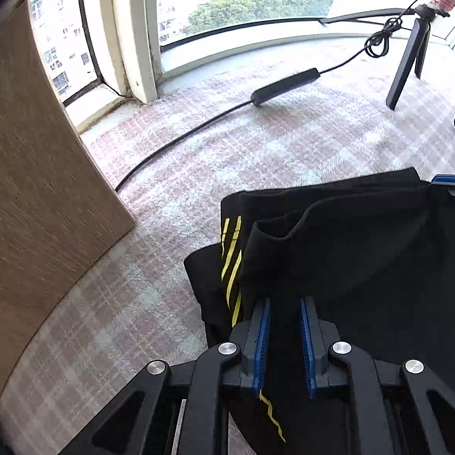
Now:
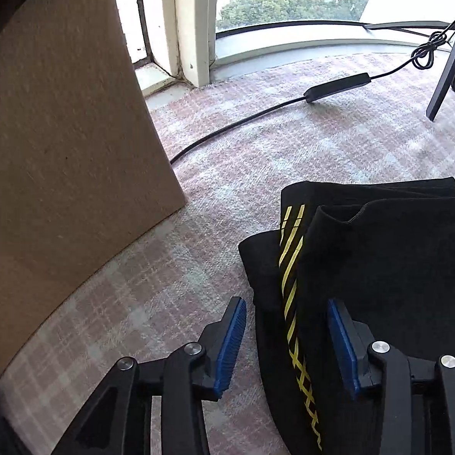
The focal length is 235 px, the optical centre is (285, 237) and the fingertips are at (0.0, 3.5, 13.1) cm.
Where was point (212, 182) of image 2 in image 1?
[159, 200]
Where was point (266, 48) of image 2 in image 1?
[215, 54]
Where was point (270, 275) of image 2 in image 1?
[212, 290]
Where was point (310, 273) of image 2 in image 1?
[253, 283]
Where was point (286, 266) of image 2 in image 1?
[228, 279]
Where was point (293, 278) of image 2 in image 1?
[237, 290]
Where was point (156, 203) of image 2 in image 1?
[107, 227]
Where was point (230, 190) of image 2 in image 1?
[176, 207]
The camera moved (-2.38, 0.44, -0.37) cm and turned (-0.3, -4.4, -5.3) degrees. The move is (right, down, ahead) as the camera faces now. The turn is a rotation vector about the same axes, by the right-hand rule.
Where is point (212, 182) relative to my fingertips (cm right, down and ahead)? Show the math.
In image 1: (159, 200)
Lens distortion: too large to triangulate
Depth ≈ 16.0 cm
Right of the camera ≈ -5.3 cm
Down from the camera ≈ -4.0 cm
Offset = (right, down, depth) − fingertips = (-5.3, -4.0, 16.0) − (0.0, 3.5, 13.1) = (-5.3, -7.5, 2.9) cm
Between the fingers? no
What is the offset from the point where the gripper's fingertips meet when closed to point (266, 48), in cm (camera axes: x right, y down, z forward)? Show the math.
In image 1: (215, 54)
Lens distortion: too large to triangulate
Depth ≈ 20.4 cm
Right of the camera ≈ -2.3 cm
Down from the camera ≈ -21.9 cm
Offset = (right, down, depth) − fingertips = (-2.3, -21.9, 20.4) − (0.0, 3.5, 13.1) = (-2.3, -25.4, 7.3) cm
Between the fingers? no
